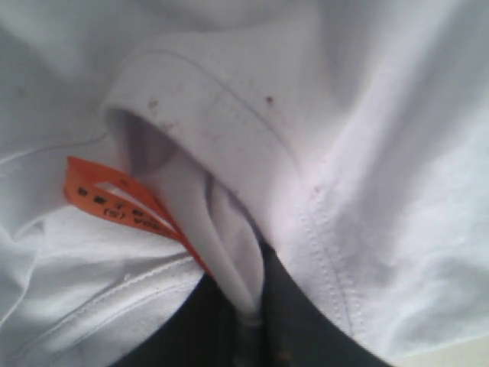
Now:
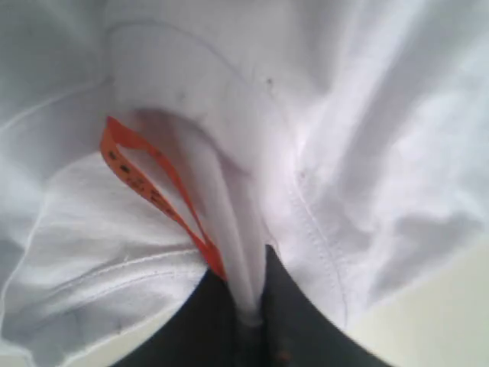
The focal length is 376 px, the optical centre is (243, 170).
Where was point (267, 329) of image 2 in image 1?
on the gripper
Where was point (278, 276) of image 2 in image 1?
on the gripper
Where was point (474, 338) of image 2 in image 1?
out of view
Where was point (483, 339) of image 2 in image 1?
out of view
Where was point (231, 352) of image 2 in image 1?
on the gripper
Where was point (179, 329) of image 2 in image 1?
on the gripper
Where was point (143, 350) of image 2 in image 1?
on the gripper
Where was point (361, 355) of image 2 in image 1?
on the gripper
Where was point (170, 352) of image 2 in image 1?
on the gripper
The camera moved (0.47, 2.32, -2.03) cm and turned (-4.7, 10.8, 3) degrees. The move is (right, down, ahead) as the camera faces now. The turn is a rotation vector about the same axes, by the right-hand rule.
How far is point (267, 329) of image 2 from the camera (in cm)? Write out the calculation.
In image 1: it moves with the camera, so can't triangulate
Depth by eye ≈ 7.5 cm
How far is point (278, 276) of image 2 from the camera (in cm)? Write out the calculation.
In image 1: it moves with the camera, so can't triangulate
Depth by eye ≈ 9.5 cm
